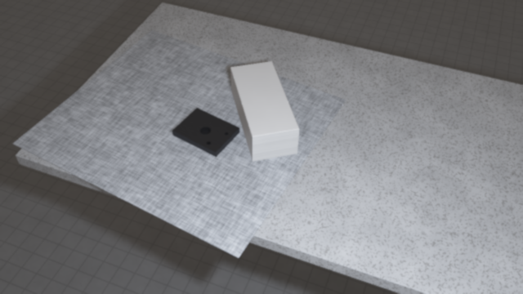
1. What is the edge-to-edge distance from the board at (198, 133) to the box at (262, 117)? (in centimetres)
0.7 centimeters
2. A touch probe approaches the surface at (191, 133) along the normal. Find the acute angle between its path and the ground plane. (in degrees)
90 degrees
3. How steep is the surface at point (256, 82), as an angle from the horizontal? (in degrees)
0 degrees
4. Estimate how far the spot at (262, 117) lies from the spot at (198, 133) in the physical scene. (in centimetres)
13.4 centimeters
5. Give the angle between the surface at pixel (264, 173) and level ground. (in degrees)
0 degrees
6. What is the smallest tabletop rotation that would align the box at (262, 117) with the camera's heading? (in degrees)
14 degrees
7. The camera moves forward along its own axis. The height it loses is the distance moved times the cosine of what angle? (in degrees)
43 degrees
